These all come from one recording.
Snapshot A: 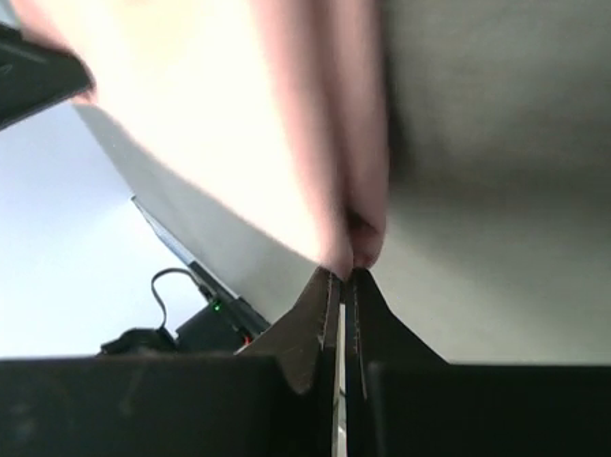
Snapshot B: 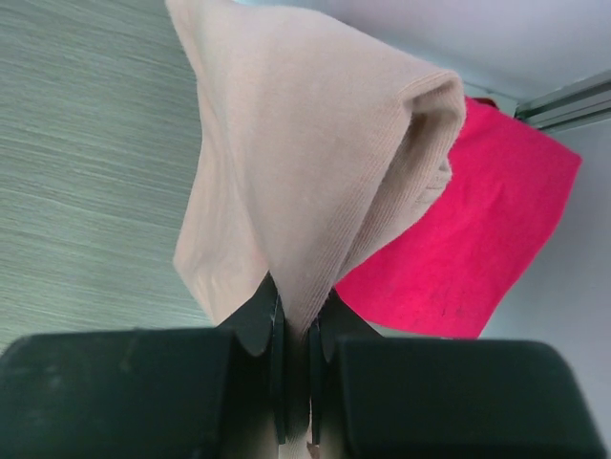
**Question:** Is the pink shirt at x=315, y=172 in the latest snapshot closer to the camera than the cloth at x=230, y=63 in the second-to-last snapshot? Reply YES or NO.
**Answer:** YES

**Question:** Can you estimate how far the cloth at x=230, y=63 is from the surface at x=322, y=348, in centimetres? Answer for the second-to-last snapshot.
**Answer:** 7.4 cm

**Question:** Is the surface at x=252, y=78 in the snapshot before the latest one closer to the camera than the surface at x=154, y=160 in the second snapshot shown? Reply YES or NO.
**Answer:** YES

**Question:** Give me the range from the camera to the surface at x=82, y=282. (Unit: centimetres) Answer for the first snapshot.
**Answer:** 83.6 cm

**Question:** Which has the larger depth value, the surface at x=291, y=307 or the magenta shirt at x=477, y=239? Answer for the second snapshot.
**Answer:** The magenta shirt at x=477, y=239

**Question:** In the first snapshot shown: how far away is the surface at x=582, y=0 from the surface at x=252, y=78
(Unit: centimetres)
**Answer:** 7.3 cm

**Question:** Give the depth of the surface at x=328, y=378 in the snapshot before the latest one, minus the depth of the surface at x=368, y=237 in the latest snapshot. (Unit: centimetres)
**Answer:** -4.1 cm

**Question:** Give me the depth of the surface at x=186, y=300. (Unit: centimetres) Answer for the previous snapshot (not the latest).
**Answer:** 94.4 cm

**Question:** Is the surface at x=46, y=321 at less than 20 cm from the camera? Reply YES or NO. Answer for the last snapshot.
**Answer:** NO

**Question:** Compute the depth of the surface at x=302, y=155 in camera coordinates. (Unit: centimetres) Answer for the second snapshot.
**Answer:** 10.8 cm

